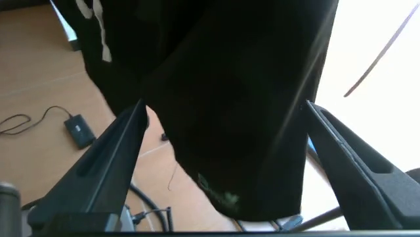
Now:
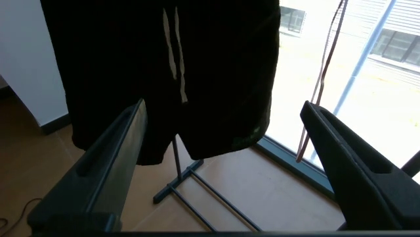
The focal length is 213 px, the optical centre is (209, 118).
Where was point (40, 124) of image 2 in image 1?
[69, 39]
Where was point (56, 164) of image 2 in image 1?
[78, 80]
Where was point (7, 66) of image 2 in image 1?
out of view
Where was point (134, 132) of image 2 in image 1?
on the gripper
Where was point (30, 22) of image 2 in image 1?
out of view
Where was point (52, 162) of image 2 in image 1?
[74, 77]
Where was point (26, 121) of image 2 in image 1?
[57, 33]
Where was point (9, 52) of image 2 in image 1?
out of view
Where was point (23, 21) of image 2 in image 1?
out of view
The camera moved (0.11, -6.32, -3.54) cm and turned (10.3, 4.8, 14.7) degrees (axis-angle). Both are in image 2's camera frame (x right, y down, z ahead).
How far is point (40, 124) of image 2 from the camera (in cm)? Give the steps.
In image 1: (69, 39)
Lens distortion: small
Without the rotation = (69, 39) rotated by (-10.3, -4.8, -14.7) degrees = (36, 117)
Disparity in y = 117 - 124 = -7 px, too small to triangulate
Estimated depth ≈ 164.3 cm
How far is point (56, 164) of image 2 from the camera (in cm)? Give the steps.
In image 1: (78, 80)
Lens distortion: small
Without the rotation = (78, 80) rotated by (-10.3, -4.8, -14.7) degrees = (52, 156)
Disparity in y = 156 - 164 = -8 px, too small to triangulate
Estimated depth ≈ 146.1 cm
